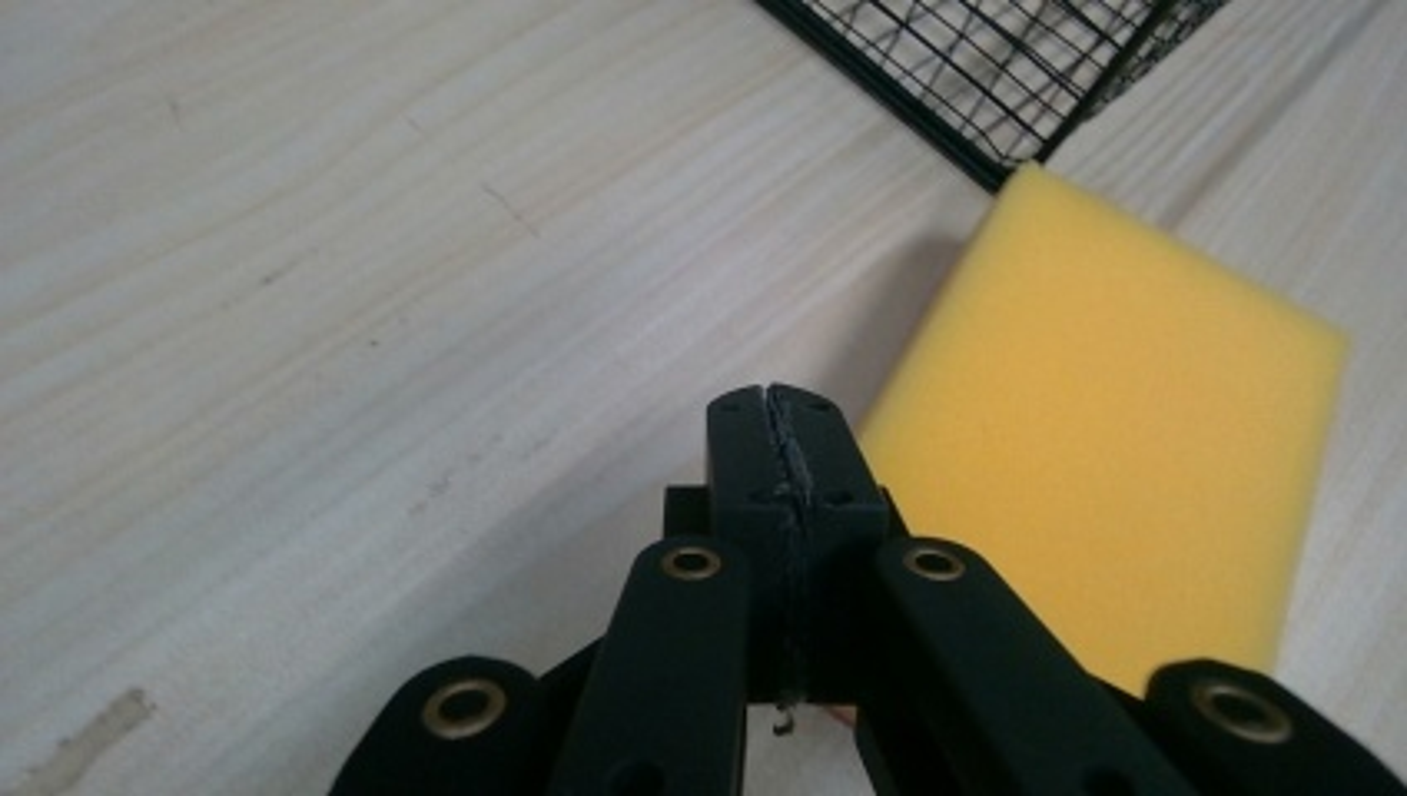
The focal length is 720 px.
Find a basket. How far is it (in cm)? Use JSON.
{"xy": [990, 71], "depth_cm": 19.5}
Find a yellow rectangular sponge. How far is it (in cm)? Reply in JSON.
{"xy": [1096, 422], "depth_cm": 12.5}
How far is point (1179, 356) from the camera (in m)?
0.13
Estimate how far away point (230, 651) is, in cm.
11.8
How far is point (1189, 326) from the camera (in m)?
0.14
